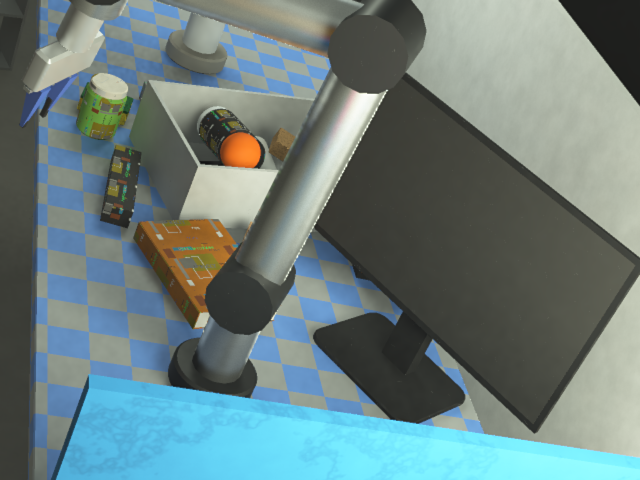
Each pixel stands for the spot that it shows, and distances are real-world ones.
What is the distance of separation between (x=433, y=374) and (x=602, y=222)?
1.286 feet

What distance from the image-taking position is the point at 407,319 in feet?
5.95

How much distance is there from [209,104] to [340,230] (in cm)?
43.1

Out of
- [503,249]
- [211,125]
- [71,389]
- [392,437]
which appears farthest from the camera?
[211,125]

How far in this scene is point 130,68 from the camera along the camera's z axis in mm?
2336

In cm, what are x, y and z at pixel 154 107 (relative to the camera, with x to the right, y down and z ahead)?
(-28.5, -22.8, 203.6)

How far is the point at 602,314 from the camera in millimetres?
1569

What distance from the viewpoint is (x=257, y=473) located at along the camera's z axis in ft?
4.17

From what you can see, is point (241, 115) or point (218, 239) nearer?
point (218, 239)

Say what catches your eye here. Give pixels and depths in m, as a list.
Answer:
- box (121, 187): 1.920 m

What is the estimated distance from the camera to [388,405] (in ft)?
5.77

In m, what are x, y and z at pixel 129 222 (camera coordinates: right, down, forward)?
(-0.303, -0.028, 1.886)

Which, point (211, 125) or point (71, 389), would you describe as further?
point (211, 125)

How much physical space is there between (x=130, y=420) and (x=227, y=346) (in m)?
0.40

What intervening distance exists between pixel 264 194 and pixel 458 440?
78.8cm

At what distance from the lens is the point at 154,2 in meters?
2.63

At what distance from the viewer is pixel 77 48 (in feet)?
4.75

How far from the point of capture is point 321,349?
1.82 metres
